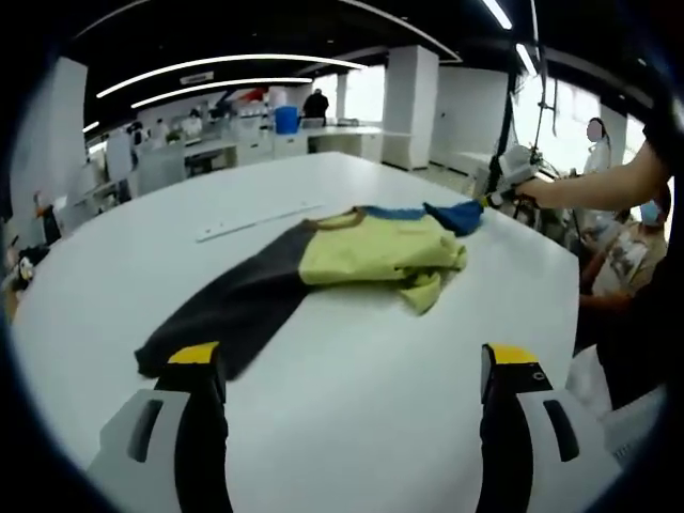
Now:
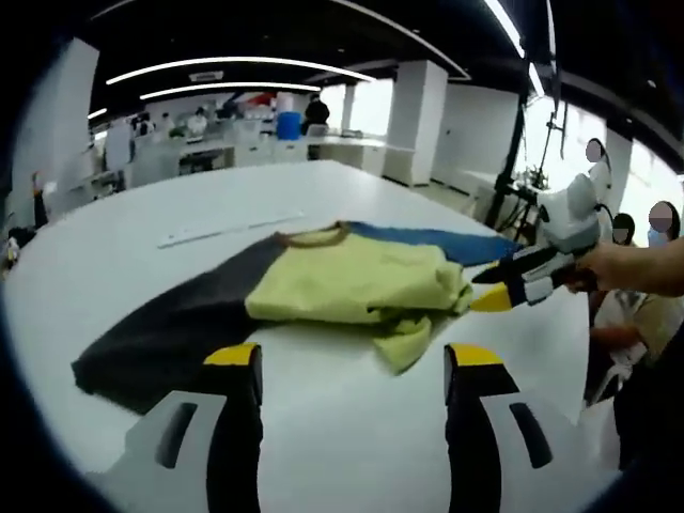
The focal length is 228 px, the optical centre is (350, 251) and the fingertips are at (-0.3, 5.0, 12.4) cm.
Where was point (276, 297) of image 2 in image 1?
[323, 266]
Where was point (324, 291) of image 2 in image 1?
[359, 258]
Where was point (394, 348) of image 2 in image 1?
[415, 296]
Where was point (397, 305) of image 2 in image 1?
[414, 264]
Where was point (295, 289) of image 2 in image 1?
[336, 259]
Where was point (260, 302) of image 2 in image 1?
[311, 271]
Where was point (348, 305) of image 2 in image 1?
[380, 266]
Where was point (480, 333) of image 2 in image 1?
[478, 285]
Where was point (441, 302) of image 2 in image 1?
[446, 261]
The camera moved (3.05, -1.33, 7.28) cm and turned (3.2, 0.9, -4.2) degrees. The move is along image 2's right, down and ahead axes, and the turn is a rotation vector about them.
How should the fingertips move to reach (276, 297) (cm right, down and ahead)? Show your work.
In image 1: (323, 266)
Lens distortion: too large to triangulate
Depth ≈ 20.8 cm
Right of the camera ≈ -7.2 cm
Down from the camera ≈ 4.5 cm
Offset = (right, down, depth) - fingertips = (-7.2, 4.5, 20.8) - (-0.3, 5.0, 12.4) = (-6.9, -0.5, 8.4) cm
Would the fingertips close on that exact spot? no
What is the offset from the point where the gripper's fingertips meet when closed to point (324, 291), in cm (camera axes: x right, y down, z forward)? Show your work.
In image 1: (359, 258)
Lens distortion: small
With the camera's turn undone = (359, 258) rotated by (-3.2, -0.9, 4.2) degrees = (354, 271)
Shift in x = 354 - 324 = 30 px
Pixels from centre = 354 - 350 = 4 px
Depth = (focal length * move right - pixels from centre * move ahead) / shift = (228 * 3.05 - 4 * 7.28) / 30 = (695.4 - 29.12) / 30 = 666.28 / 30 = 22.2 cm
Right of the camera = (x - centre x) * depth / focal length = (324 - 350) * 22.2 / 228 = -2.5 cm
Down from the camera = (y - centre y) * depth / focal length = (291 - 251) * 22.2 / 228 = 3.9 cm
Offset = (right, down, depth) - fingertips = (-2.5, 3.9, 22.2) - (-0.3, 5.0, 12.4) = (-2.2, -1.1, 9.8) cm
Would the fingertips close on that exact spot? no
